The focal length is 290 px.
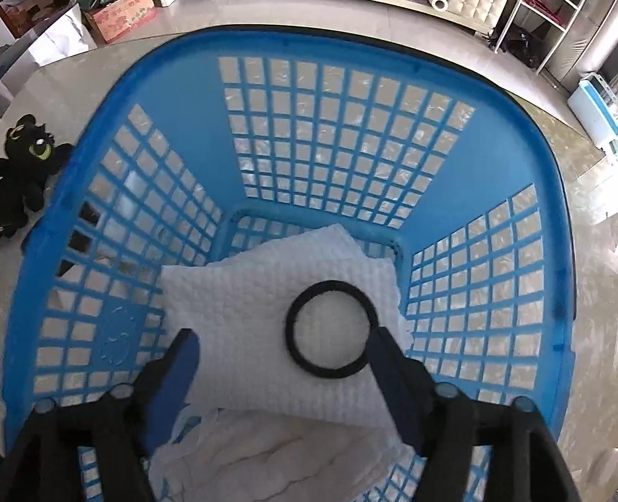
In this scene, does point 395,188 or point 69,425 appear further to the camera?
point 395,188

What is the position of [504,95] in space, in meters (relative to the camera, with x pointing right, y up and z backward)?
(0.086, 0.067, -0.091)

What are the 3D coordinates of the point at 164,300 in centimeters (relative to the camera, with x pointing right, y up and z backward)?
(-7.3, -2.5, -13.3)

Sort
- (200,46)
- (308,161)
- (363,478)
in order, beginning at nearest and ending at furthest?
(200,46)
(363,478)
(308,161)

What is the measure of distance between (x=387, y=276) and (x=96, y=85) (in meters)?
0.407

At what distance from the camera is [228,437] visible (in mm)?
147

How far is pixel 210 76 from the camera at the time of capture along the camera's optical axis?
0.110 m

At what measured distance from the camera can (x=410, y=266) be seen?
195 millimetres

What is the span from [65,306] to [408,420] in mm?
257

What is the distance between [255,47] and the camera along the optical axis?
0.312ft

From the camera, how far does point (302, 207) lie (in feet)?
0.668

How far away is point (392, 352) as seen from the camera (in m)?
0.091

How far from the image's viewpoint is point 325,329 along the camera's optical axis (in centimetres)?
13.0

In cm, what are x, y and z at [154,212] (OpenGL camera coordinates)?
(-7.1, 1.8, -12.1)

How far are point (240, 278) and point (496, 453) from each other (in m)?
0.124

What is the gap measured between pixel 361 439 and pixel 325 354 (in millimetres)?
54

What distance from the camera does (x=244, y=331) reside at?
0.130 metres

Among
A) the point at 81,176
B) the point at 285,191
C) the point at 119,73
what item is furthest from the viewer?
the point at 119,73

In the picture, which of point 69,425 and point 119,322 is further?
point 119,322

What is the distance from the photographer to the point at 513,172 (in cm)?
10.5

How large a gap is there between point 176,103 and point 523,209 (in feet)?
0.523

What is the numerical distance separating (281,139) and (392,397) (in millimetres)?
134

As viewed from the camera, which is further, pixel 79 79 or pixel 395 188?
pixel 79 79
